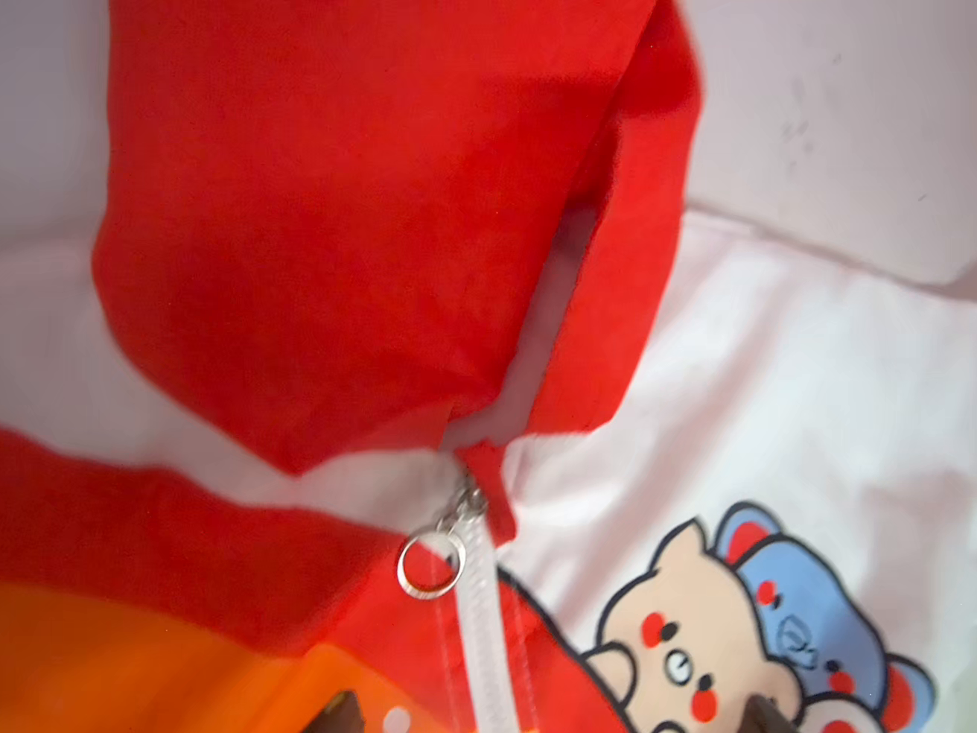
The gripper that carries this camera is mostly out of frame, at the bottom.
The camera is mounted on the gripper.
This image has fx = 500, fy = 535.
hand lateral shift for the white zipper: left by 1.0 inches
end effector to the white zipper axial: 2.8 inches
